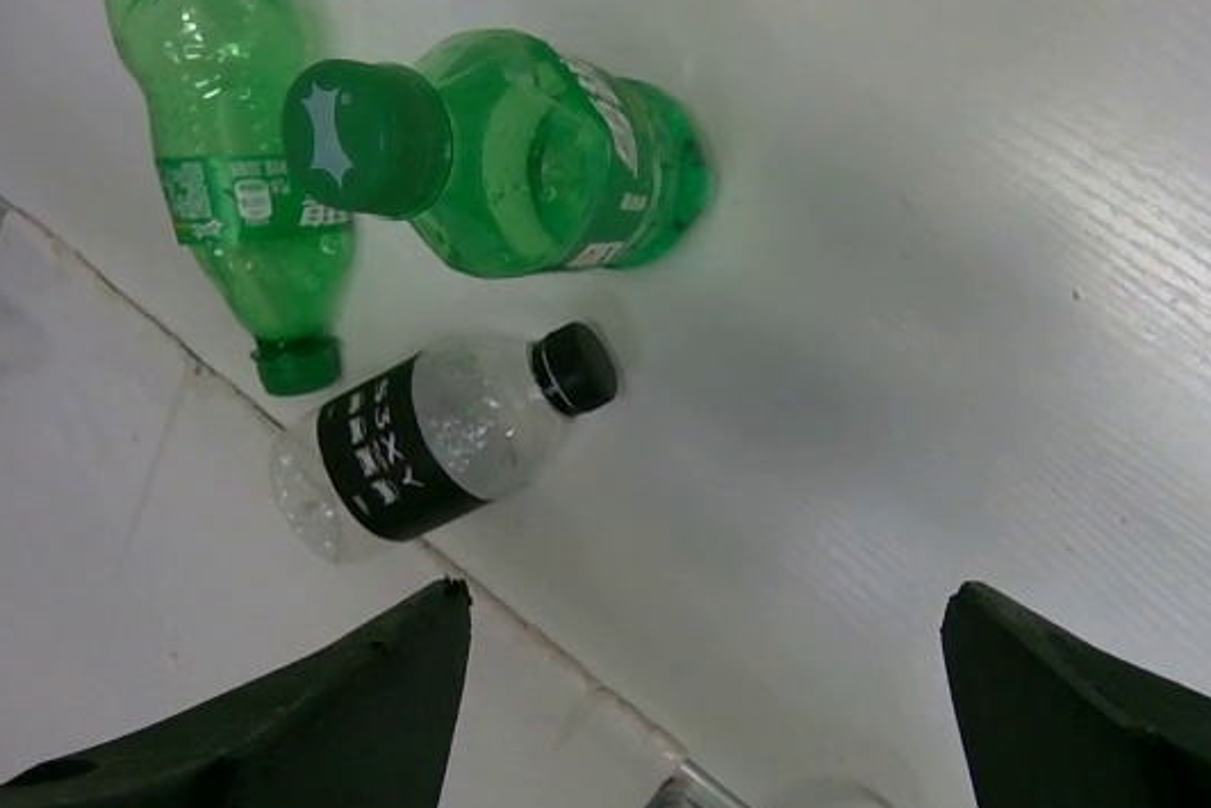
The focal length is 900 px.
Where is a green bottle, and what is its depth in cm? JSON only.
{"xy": [526, 162], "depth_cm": 21.0}
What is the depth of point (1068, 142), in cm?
27.7
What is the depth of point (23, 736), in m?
0.51
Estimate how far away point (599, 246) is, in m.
0.25
